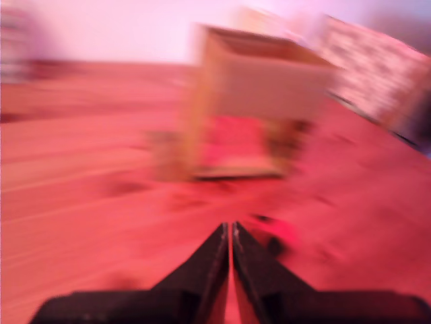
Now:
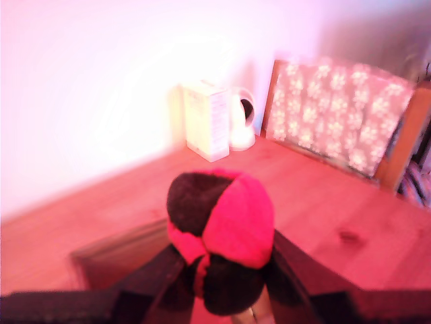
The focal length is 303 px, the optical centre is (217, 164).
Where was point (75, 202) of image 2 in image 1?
[147, 66]
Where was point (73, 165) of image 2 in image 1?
[153, 38]
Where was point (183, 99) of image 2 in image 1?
[247, 20]
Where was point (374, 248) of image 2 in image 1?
[365, 151]
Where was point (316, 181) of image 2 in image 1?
[334, 111]
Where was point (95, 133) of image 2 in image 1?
[177, 19]
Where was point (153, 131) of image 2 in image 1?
hidden
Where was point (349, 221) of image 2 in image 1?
[351, 135]
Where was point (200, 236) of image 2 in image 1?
moved
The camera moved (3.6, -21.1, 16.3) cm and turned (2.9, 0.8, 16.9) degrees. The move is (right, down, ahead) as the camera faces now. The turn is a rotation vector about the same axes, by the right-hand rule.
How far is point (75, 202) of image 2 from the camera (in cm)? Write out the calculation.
Same point in image 1: (147, 66)
Lens distortion: small
With the camera's turn undone = (147, 66) rotated by (-2.9, -0.8, -16.9) degrees = (120, 107)
Disparity in y = 107 - 202 = -95 px
Pixels from centre = 107 - 164 = -57 px
Depth = (focal length * move down - pixels from centre * move ahead) / disparity = (303 * (-21.1) - (-57) * 16.3) / (-95) = (-6393.3 - (-929.1)) / (-95) = -5464.2 / (-95) = 57.5 cm
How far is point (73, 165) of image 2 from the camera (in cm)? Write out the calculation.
Same point in image 1: (153, 38)
Lens distortion: small
With the camera's turn undone = (153, 38) rotated by (-2.9, -0.8, -16.9) degrees = (119, 79)
Disparity in y = 79 - 165 = -86 px
Pixels from centre = 79 - 164 = -85 px
Depth = (focal length * move down - pixels from centre * move ahead) / disparity = (303 * (-21.1) - (-85) * 16.3) / (-86) = (-6393.3 - (-1385.5)) / (-86) = -5007.8 / (-86) = 58.2 cm
